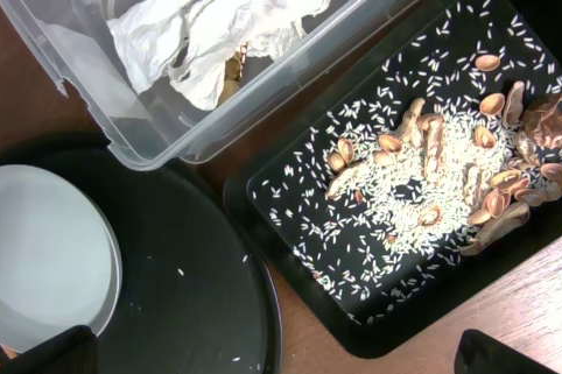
Q1. Estimate how far the plate located at (27,245) sits to the left or right of the gripper tips.
a. 10 inches to the left
b. 10 inches to the right
A1. a

Q2. Ignoring left-right and up-down, how far ahead of the fingers along the tool axis is the plate located at (27,245)?
a. 4 inches
b. 3 inches
c. 6 inches
d. 10 inches
A2. d

